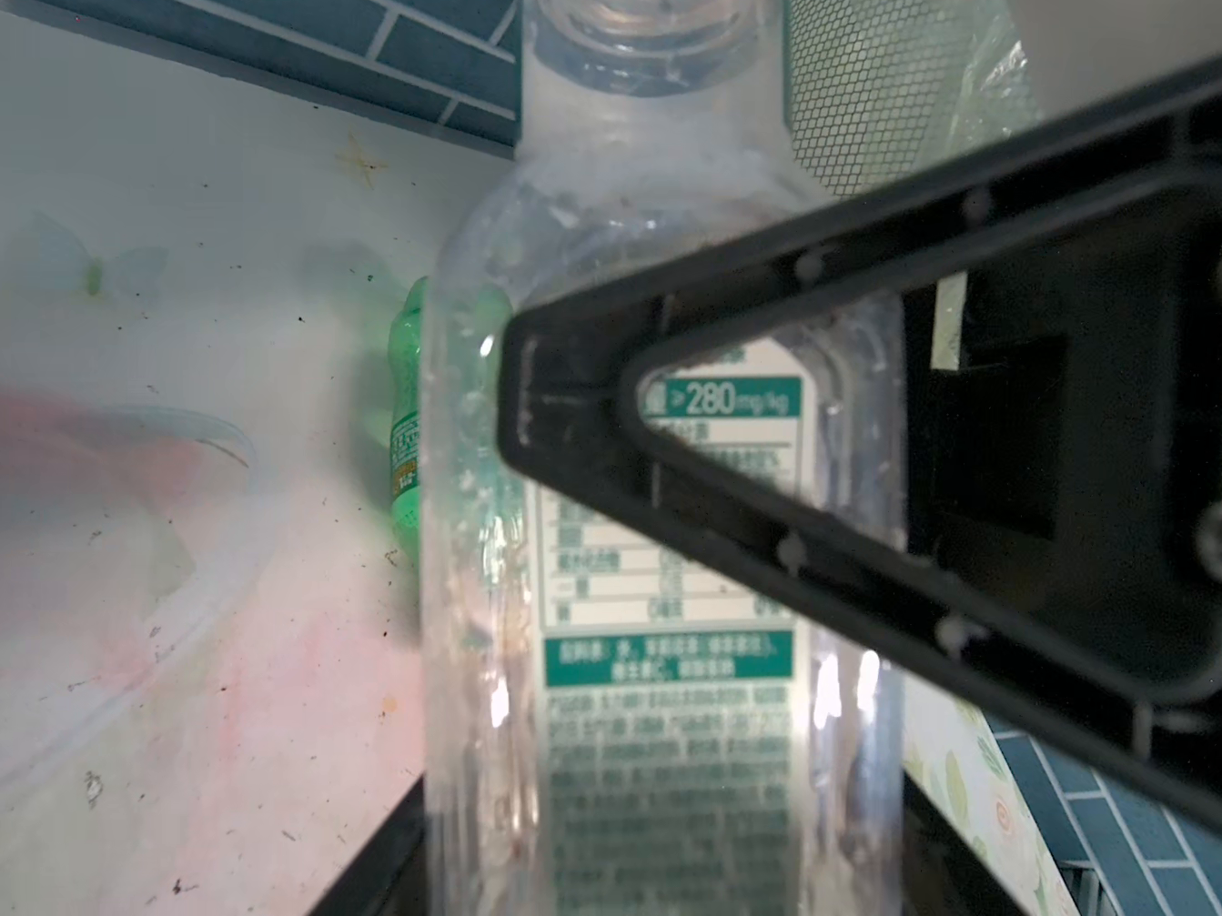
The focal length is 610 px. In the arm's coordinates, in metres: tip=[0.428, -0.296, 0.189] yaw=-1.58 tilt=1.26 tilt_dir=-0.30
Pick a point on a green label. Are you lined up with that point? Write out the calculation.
Green label: at (622, 663)
Going straight down, the gripper lands at: (652, 776)
Offset right in the picture ≈ -0.029 m
Offset up in the picture ≈ 0.002 m
Picture right, in the arm's axes = (cos(yaw), sin(yaw)) = (cos(-1.58), sin(-1.58)) = (-0.009, -1.000)
Picture up, in the arm's axes = (-sin(yaw), cos(yaw)) = (1.000, -0.009)
Move = offset right * picture right + offset up * picture up = -0.029 * (-0.009, -1.000) + 0.002 * (1.000, -0.009) = (0.002, 0.029) m
Goal = tip + move = (0.428, -0.296) + (0.002, 0.029) = (0.430, -0.267) m
Length of the move = sqrt(0.002^2 + 0.029^2) = 0.029 m
Lined up (within 0.02 m)? 0.029 >= 0.02, so no
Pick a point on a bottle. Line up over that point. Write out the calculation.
Bottle: at (398, 481)
Going straight down, the gripper lands at: (652, 776)
Offset right in the picture ≈ -0.007 m
Offset up in the picture ≈ 0.117 m
Picture right, in the arm's axes = (cos(yaw), sin(yaw)) = (cos(-1.58), sin(-1.58)) = (-0.009, -1.000)
Picture up, in the arm's axes = (-sin(yaw), cos(yaw)) = (1.000, -0.009)
Move = offset right * picture right + offset up * picture up = -0.007 * (-0.009, -1.000) + 0.117 * (1.000, -0.009) = (0.117, 0.006) m
Goal = tip + move = (0.428, -0.296) + (0.117, 0.006) = (0.545, -0.290) m
Length of the move = sqrt(0.117^2 + 0.006^2) = 0.117 m
Lined up to begin with (within 0.02 m)? 0.117 >= 0.02, so no
